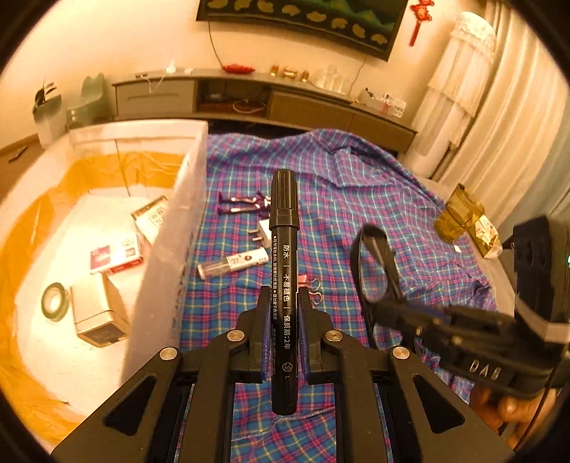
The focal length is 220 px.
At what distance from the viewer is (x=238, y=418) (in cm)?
14.1

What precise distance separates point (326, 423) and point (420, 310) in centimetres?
13.1

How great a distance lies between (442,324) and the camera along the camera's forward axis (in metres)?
0.104

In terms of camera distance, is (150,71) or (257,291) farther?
(150,71)

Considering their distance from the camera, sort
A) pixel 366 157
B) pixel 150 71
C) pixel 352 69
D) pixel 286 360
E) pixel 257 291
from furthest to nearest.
pixel 352 69 > pixel 150 71 > pixel 366 157 > pixel 257 291 > pixel 286 360

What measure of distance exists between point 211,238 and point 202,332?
0.389 feet

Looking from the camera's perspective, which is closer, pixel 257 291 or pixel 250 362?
pixel 250 362

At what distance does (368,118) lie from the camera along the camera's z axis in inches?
51.75

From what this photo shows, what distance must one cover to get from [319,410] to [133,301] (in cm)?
21.6

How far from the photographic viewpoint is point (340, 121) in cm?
134.0

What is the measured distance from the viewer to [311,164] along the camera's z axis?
440 mm

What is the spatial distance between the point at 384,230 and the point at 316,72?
160.5cm

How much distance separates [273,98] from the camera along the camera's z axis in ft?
3.895

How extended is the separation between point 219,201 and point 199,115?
1277 mm

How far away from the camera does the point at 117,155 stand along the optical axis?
0.218 metres

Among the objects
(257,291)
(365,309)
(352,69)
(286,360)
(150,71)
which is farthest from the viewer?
(352,69)

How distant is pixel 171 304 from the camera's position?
0.464 feet

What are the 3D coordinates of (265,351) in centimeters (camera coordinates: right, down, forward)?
(-0.6, 4.3, 7.4)

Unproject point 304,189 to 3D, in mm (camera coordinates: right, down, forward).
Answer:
(40, -81, 373)

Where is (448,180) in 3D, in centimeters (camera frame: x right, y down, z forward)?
(152.9, -51.3, 154.3)

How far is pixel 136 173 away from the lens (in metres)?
0.248

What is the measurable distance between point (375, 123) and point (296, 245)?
5.343 ft

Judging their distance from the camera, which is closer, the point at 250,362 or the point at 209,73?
the point at 250,362
